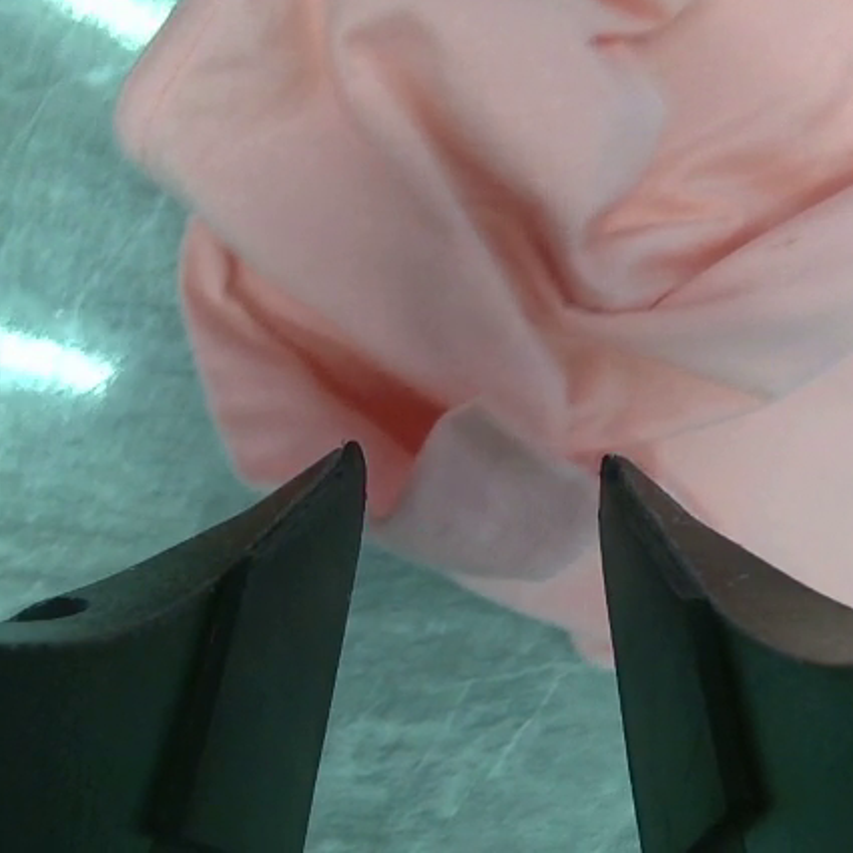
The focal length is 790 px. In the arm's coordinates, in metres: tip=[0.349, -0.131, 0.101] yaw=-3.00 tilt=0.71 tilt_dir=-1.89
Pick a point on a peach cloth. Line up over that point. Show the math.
Peach cloth: at (751, 195)
Where the gripper would land: (448, 434)
Error right in the image: about 0.118 m
Error up in the image: about 0.048 m
Image right, in the arm's axes = (cos(yaw), sin(yaw)) = (cos(-3.00), sin(-3.00)) = (-0.990, -0.141)
Image up, in the arm's axes = (-sin(yaw), cos(yaw)) = (0.141, -0.990)
Move = error right * image right + error up * image up = 0.118 * (-0.990, -0.141) + 0.048 * (0.141, -0.990) = (-0.110, -0.064) m
Target = tip + move = (0.349, -0.131) + (-0.110, -0.064) = (0.239, -0.195) m
Length of the move = sqrt((-0.110)^2 + (-0.064)^2) = 0.127 m
Lined up before the move (within 0.02 m)? 0.127 >= 0.02, so no
